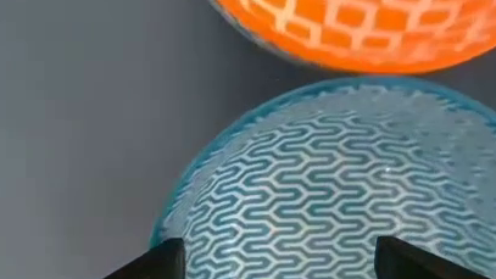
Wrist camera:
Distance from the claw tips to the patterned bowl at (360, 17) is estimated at 6.3 centimetres.
